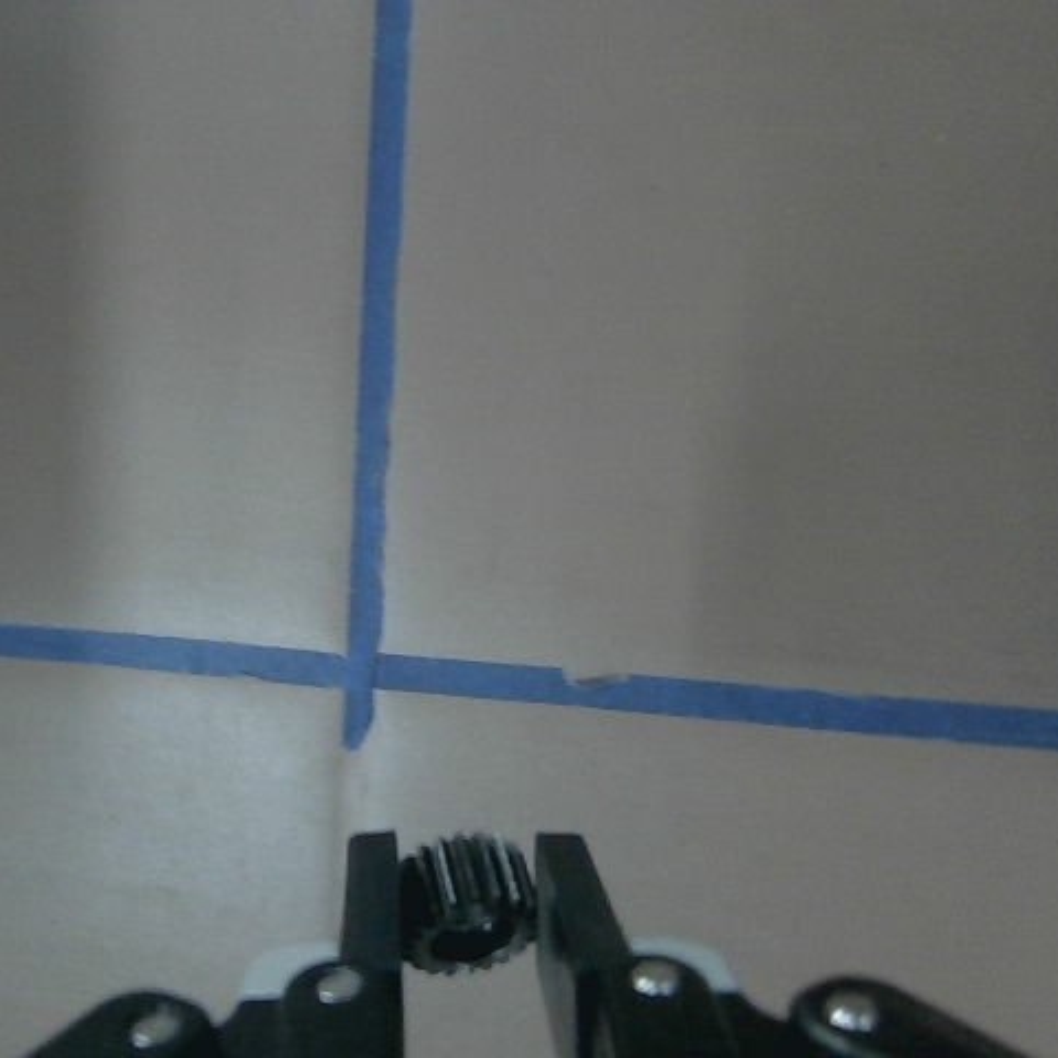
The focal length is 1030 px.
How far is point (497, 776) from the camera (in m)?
0.28
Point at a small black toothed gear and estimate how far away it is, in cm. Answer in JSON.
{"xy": [466, 887], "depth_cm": 15.2}
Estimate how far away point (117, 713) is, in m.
0.30
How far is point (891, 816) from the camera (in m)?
0.26
